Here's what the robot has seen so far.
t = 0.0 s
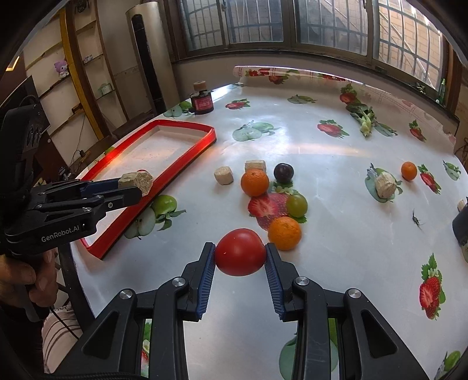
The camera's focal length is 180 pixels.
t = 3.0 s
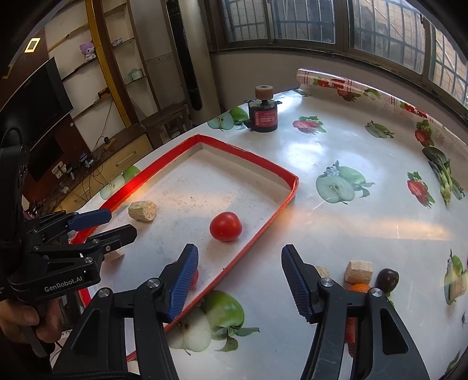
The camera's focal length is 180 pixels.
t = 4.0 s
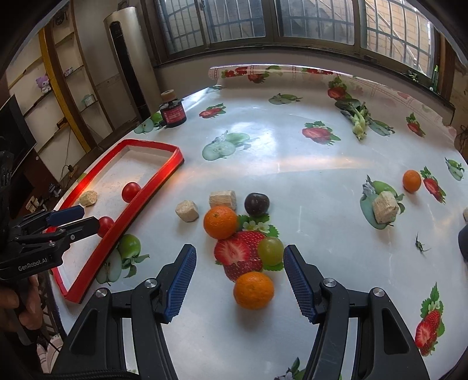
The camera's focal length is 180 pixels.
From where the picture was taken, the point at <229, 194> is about 0.204 m away.
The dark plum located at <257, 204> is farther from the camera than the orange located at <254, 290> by 0.063 m.
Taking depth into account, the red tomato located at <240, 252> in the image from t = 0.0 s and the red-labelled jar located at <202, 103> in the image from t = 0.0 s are 0.441 m apart.
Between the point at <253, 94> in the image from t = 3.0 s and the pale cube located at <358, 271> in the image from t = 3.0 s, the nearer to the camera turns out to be the pale cube located at <358, 271> in the image from t = 3.0 s.
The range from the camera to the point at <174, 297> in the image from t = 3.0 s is 0.072 m.
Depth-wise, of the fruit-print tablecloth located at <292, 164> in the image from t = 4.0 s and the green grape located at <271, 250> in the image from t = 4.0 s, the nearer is the green grape.
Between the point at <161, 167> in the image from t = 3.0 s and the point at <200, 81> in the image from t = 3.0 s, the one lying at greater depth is the point at <200, 81> in the image from t = 3.0 s.
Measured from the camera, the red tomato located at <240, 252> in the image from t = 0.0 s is 0.102 m away.
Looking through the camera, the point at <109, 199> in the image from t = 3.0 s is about 0.228 m away.
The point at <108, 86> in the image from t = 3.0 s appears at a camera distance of 1.164 m.
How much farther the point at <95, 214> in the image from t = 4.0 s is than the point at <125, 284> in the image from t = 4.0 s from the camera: 0.077 m.
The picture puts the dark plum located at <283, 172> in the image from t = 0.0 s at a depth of 0.235 m.
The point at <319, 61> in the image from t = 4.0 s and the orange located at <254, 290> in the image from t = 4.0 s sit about 1.318 m from each other.
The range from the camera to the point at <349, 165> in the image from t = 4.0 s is 0.239 m.
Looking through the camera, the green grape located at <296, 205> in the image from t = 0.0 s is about 0.199 m away.
